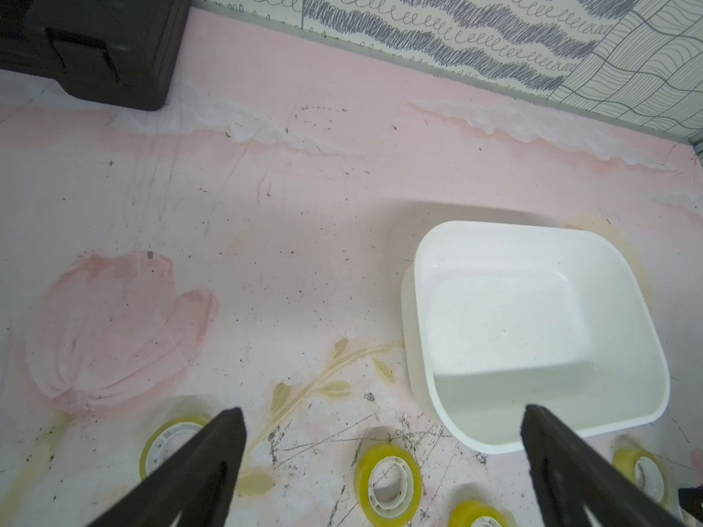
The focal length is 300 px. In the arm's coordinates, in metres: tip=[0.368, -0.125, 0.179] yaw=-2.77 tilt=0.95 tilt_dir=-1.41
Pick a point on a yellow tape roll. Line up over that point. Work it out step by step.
Yellow tape roll: pixel (378, 507)
Where the gripper would land: (326, 417)
Error right in the image ~ 0.041 m
Error up in the image ~ -0.055 m
Image right, in the arm's axes = (cos(yaw), sin(yaw)) = (cos(-2.77), sin(-2.77)) = (-0.932, -0.363)
Image up, in the arm's axes = (-sin(yaw), cos(yaw)) = (0.363, -0.932)
Move = error right * image right + error up * image up = 0.041 * (-0.932, -0.363) + (-0.055) * (0.363, -0.932) = (-0.058, 0.036) m
Goal = tip + move = (0.368, -0.125) + (-0.058, 0.036) = (0.310, -0.089) m
Length of the move = sqrt((-0.058)**2 + 0.036**2) = 0.068 m
Lined up before moving (within 0.02 m)? 0.068 >= 0.02, so no
